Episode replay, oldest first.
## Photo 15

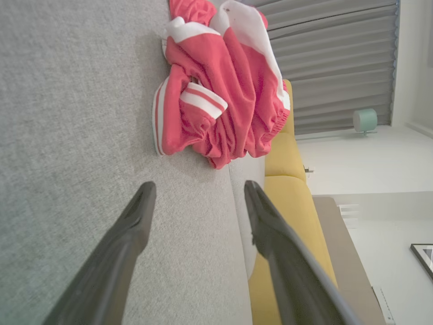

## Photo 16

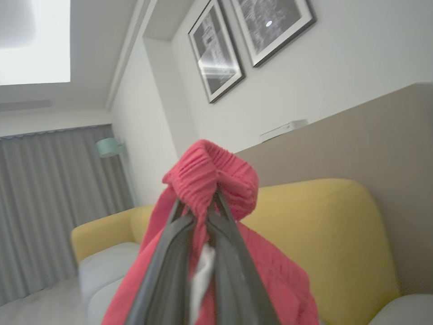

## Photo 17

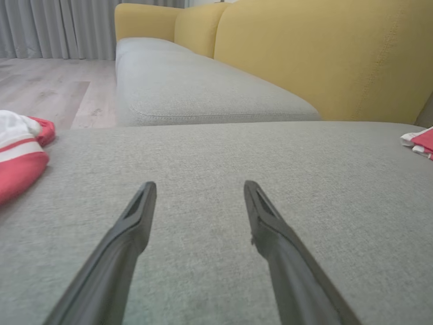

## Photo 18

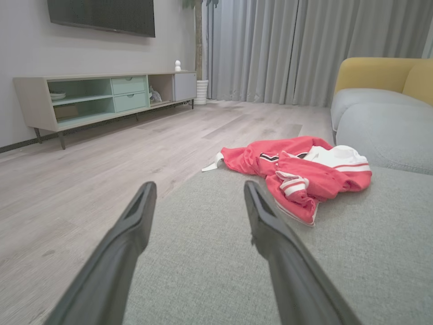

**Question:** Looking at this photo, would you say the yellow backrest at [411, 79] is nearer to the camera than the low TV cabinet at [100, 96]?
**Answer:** no

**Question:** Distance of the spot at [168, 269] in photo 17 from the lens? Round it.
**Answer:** Depth: 12 cm.

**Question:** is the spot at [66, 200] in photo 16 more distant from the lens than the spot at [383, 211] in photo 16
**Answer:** yes

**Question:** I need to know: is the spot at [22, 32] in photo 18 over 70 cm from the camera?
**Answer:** yes

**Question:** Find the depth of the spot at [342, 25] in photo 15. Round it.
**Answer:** About 312 cm.

